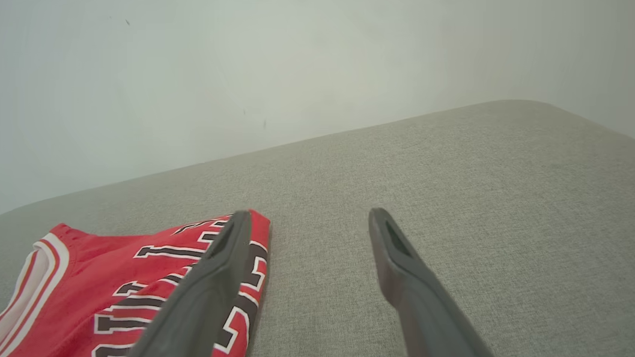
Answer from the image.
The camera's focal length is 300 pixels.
Depth order question: does the spot at pixel x=110, y=248 come after the spot at pixel x=428, y=44 going away from the camera? No.
Tell me how far it is between the spot at pixel x=626, y=354 and the spot at pixel x=82, y=120. Give it in cm. 85.7 centimetres.
Which of the two, the spot at pixel x=506, y=296 or the spot at pixel x=210, y=120, is further from the camera? The spot at pixel x=210, y=120.
Is the spot at pixel x=82, y=120 or is the spot at pixel x=626, y=354 the farther one from the camera? The spot at pixel x=82, y=120.
